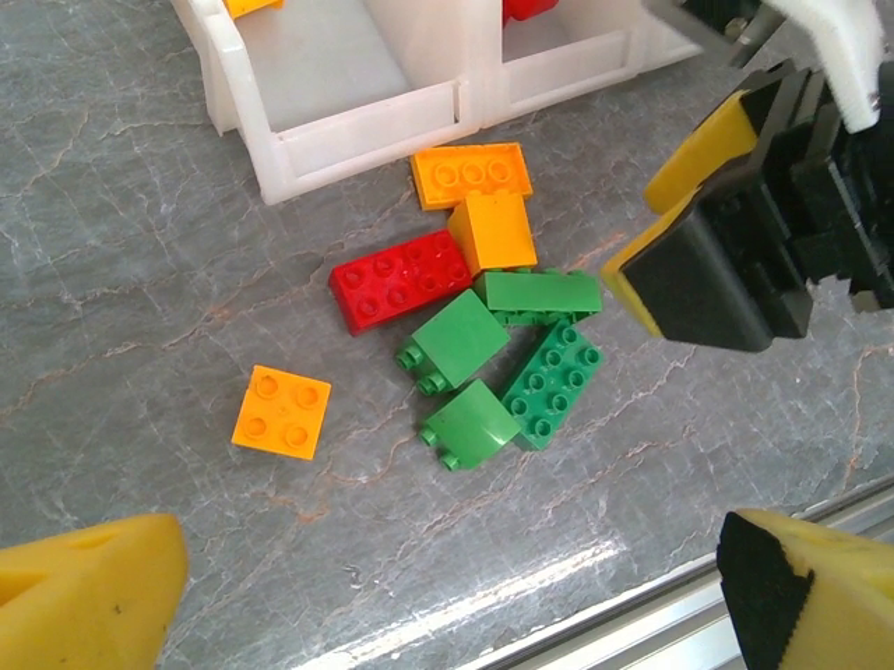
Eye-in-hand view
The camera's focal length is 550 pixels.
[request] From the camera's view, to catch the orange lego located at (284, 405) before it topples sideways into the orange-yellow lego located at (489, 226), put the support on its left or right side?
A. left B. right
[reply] B.
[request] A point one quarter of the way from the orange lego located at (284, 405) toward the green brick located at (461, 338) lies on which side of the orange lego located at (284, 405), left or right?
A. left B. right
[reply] B.
